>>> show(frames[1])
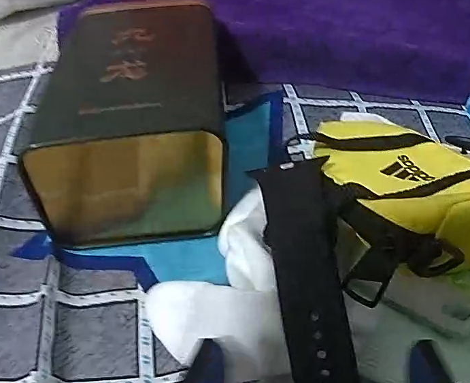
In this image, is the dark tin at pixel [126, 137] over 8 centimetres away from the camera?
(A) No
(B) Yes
B
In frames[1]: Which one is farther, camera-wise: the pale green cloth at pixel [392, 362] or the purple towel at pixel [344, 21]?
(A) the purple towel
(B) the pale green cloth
A
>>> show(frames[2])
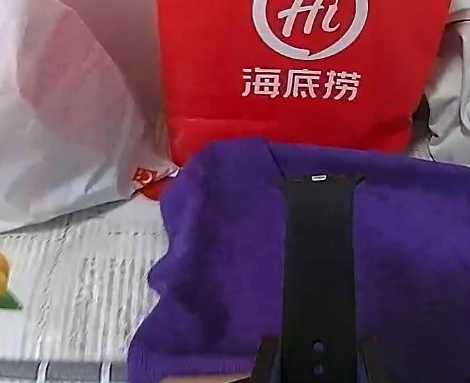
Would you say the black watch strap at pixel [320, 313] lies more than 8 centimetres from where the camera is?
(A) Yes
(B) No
A
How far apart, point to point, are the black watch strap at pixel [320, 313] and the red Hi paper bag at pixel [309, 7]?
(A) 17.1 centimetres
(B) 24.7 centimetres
B
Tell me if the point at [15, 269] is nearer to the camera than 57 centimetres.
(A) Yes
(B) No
A
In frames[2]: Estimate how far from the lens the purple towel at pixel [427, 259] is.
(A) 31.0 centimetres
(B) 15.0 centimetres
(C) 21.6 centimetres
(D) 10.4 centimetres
A
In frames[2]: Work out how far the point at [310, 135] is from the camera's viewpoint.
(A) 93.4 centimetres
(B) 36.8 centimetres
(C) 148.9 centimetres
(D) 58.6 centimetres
B
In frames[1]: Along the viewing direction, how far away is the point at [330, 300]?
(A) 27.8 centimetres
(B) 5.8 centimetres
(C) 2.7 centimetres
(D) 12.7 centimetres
D
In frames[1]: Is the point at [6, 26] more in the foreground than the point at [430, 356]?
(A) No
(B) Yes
A
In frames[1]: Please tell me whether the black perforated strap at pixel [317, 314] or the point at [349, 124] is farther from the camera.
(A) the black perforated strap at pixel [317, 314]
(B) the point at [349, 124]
B
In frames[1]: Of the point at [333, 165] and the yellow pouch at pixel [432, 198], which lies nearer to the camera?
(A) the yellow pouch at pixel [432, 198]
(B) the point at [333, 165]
A
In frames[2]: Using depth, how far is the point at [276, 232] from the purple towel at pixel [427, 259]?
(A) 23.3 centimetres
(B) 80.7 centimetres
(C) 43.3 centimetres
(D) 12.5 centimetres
D
